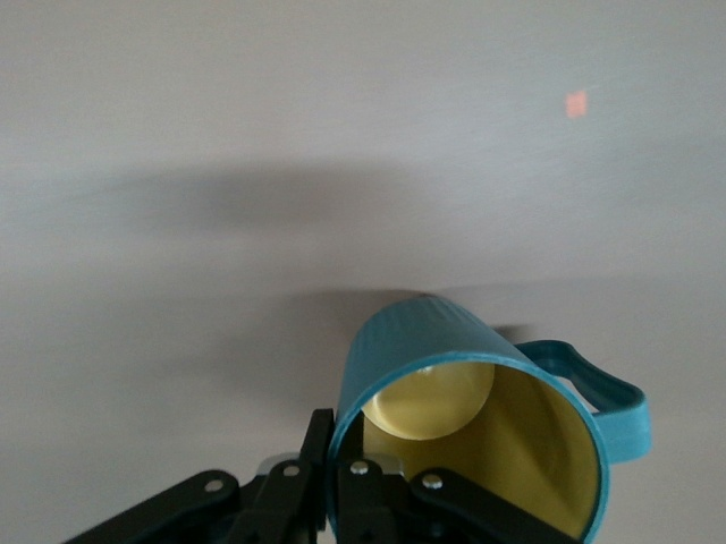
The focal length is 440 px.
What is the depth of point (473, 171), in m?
0.220
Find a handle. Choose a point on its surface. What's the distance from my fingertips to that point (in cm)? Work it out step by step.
Where the fingertips would meet: pixel (336, 433), depth ≈ 16.4 cm
Handle: pixel (621, 416), depth ≈ 16.4 cm
Ahead = object depth − fingertip depth = 16.4 − 16.4 = 0.0 cm
Right of the fingertips ≈ 10.7 cm
Down from the fingertips ≈ -0.6 cm
Distance = √(ahead² + right² + down²) = √(0.0² + 10.7² + (-0.6)²) = 10.7 cm
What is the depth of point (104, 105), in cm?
21.9
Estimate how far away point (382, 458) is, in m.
0.158
